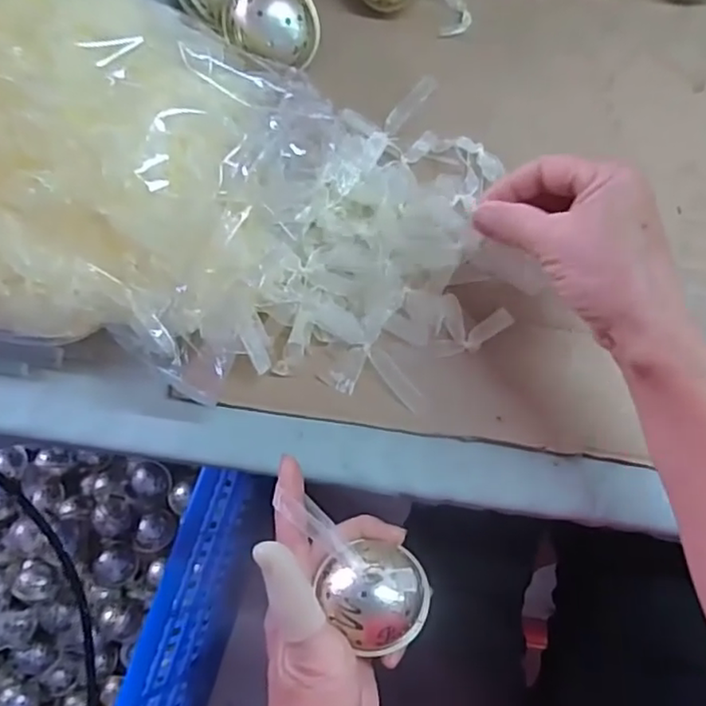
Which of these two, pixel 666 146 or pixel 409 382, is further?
pixel 666 146

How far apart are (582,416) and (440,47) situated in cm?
28.5

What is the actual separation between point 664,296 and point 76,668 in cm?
103.5

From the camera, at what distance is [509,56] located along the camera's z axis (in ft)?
1.506

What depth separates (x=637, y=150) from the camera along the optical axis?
430mm

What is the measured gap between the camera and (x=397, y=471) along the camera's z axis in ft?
1.244

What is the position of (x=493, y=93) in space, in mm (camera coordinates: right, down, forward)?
(101, -183, 450)

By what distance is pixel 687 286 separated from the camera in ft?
1.308

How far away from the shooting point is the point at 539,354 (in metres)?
0.388

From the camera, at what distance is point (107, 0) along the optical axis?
341 mm

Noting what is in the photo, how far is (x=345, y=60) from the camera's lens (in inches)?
18.71

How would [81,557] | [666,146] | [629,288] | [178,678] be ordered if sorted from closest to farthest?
[629,288]
[666,146]
[178,678]
[81,557]

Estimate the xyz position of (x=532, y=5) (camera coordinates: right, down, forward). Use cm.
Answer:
(13.5, -25.8, 47.1)

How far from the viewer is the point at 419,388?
38.7 centimetres

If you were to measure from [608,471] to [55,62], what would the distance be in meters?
0.363

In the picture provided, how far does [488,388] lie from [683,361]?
0.451 ft

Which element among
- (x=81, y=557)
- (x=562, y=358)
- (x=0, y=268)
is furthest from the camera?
(x=81, y=557)

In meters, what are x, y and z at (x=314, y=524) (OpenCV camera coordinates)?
(-0.019, 0.090, 0.336)

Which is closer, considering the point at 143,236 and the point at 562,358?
the point at 143,236

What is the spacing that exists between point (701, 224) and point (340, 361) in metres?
0.258

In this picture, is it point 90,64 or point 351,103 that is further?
point 351,103

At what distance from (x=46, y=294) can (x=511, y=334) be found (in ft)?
0.842

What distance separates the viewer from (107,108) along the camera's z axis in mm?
326
